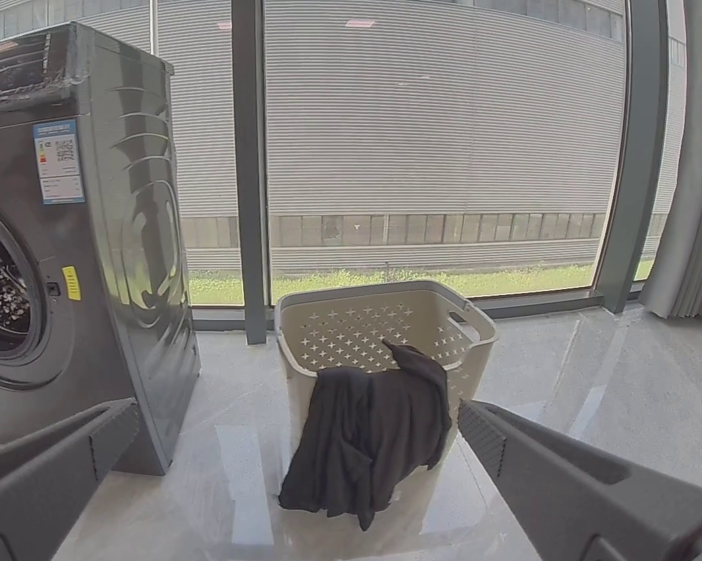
- How far is the basket at pixel (352, 317) away from the point at (565, 135)? Spell it out.
- one hundred nine centimetres
- What is the depth value of the basket at pixel (352, 317)? Spell it out.
- seventy-eight centimetres
- Is the camera closer to the point at (163, 533) than to the point at (374, 144)? (Y/N)
- Y
- How far does the point at (283, 405) sit from the point at (227, 216)? Spell it out.
- sixty centimetres
